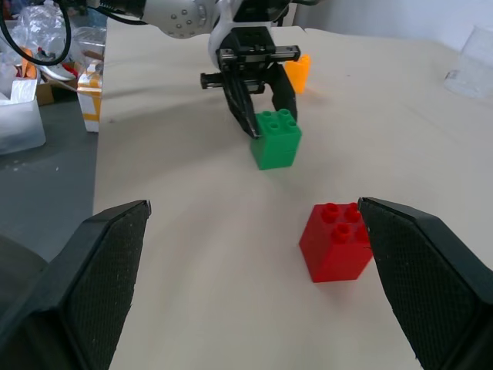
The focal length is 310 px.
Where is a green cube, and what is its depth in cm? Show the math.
Position in the image: (276, 139)
Opposite edges: (273, 111), (278, 168)
Span in pixels = √((278 - 273)² + (168 - 111)²) = 57 px
Real span ≈ 4.8 cm
Distance = focal length × real span / span in pixels = 310 × 4.8 / 57 = 26.1 cm
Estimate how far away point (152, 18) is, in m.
0.312
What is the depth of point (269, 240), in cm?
20.6
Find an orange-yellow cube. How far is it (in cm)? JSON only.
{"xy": [300, 72], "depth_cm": 37.4}
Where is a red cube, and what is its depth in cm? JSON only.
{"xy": [336, 240], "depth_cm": 16.4}
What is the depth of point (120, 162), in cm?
25.1
